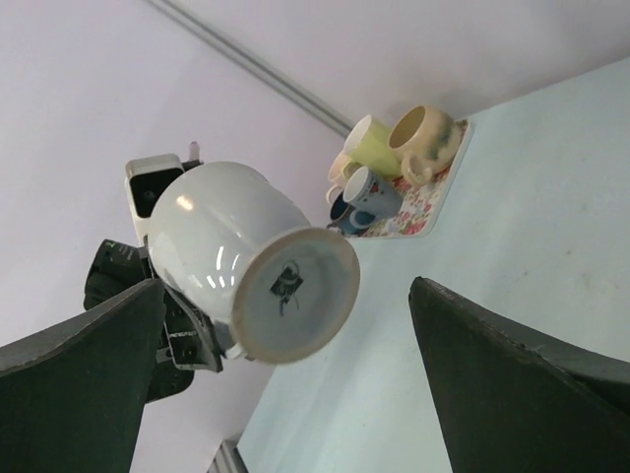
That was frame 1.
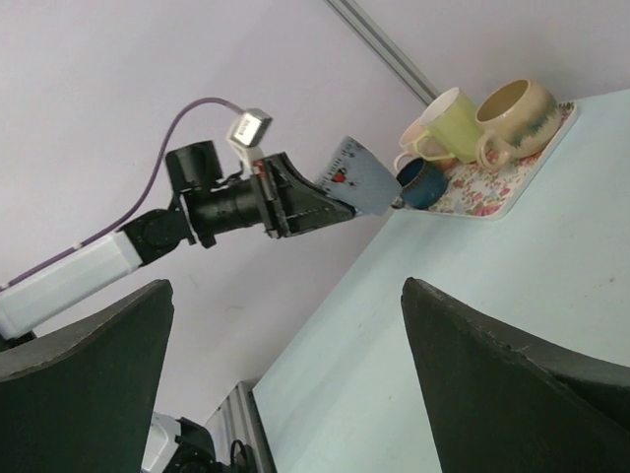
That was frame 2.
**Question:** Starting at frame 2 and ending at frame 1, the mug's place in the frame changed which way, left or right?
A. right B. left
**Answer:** B. left

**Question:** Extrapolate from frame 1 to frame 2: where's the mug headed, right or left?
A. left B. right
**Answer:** B. right

